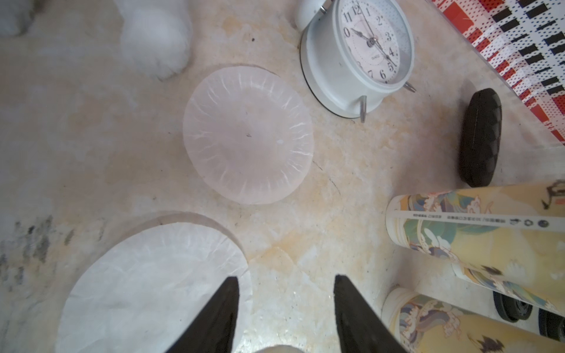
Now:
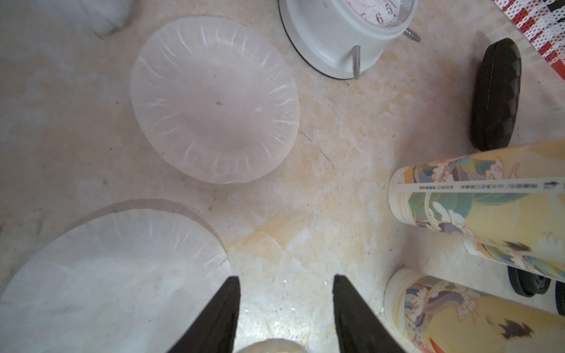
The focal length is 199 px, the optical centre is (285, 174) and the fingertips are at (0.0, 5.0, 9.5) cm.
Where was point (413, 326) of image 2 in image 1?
[407, 342]
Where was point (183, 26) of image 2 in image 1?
[225, 73]
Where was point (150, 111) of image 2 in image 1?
[196, 141]
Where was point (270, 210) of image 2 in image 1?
[285, 228]
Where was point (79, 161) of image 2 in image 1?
[136, 180]
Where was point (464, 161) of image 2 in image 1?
[450, 195]
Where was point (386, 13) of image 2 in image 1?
[388, 70]
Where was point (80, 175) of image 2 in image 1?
[136, 191]
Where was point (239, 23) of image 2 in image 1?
[268, 71]
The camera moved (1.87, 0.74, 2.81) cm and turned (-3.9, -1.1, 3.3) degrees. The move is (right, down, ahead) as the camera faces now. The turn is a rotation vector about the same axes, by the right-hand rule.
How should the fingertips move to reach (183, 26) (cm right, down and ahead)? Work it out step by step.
In image 1: (225, 73)
Lens distortion: small
Corrected for the turn = (225, 73) rotated by (3.9, 1.1, -3.3) degrees = (221, 60)
Parallax in x = 221 - 183 = 38 px
Pixels from centre = 221 - 285 = -64 px
Depth = (focal length · move right - pixels from centre · move ahead) / parallax = (199 · 1.87 - (-64) · 2.81) / 38 = (372.13 - (-179.84)) / 38 = 551.97 / 38 = 14.5 cm
Right of the camera ≈ -7.5 cm
Down from the camera ≈ -10.1 cm
Offset = (right, down, depth) - fingertips = (-7.5, -10.1, 14.5) - (0.0, 5.0, 9.5) = (-7.5, -15.1, 5.0) cm
Between the fingers? no
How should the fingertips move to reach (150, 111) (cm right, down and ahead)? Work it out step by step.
In image 1: (196, 141)
Lens distortion: small
Corrected for the turn = (196, 141) rotated by (3.9, 1.1, -3.3) degrees = (197, 132)
Parallax in x = 197 - 150 = 47 px
Pixels from centre = 197 - 285 = -88 px
Depth = (focal length · move right - pixels from centre · move ahead) / parallax = (199 · 1.87 - (-88) · 2.81) / 47 = (372.13 - (-247.28)) / 47 = 619.41 / 47 = 13.2 cm
Right of the camera ≈ -9.0 cm
Down from the camera ≈ -3.9 cm
Offset = (right, down, depth) - fingertips = (-9.0, -3.9, 13.2) - (0.0, 5.0, 9.5) = (-9.0, -8.9, 3.7) cm
Between the fingers? no
